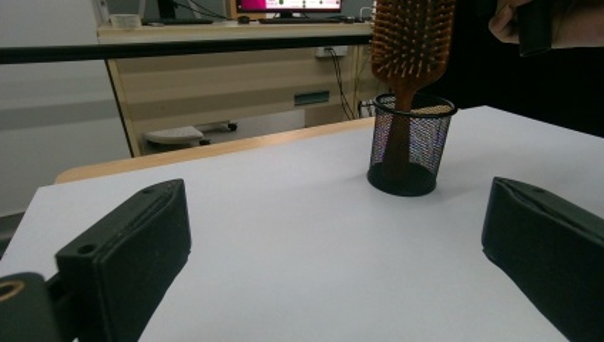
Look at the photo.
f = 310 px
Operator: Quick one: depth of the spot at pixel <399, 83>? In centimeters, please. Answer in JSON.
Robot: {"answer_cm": 32.8}
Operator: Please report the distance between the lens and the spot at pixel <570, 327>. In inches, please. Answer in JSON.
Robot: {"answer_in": 2.8}
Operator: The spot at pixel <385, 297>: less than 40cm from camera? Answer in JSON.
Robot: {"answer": true}
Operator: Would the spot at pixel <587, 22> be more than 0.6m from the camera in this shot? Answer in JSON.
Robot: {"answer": false}
